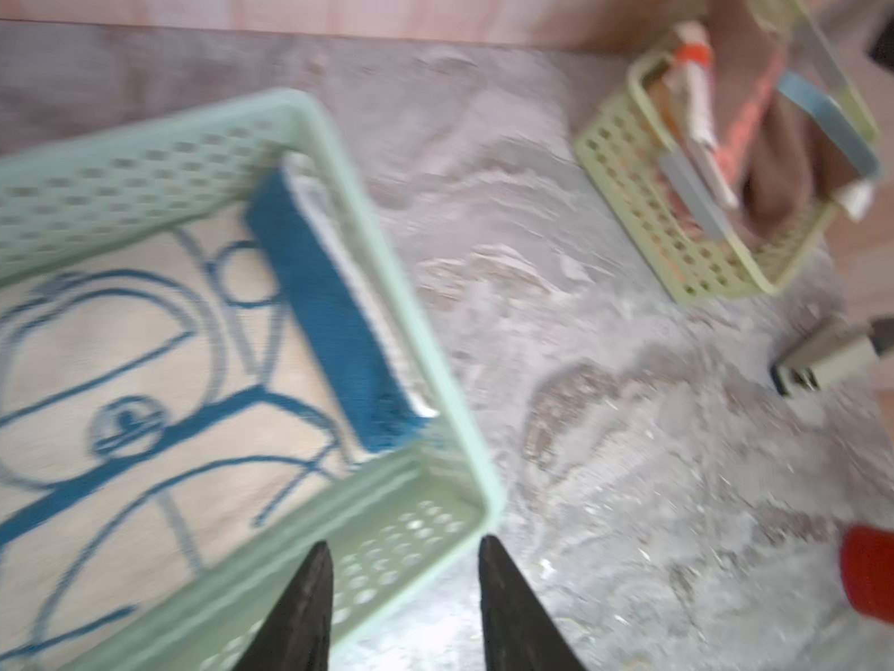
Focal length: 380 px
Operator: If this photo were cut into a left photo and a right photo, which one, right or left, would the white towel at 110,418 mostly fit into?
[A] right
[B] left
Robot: B
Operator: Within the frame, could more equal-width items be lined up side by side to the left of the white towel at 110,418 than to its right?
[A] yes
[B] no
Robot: B
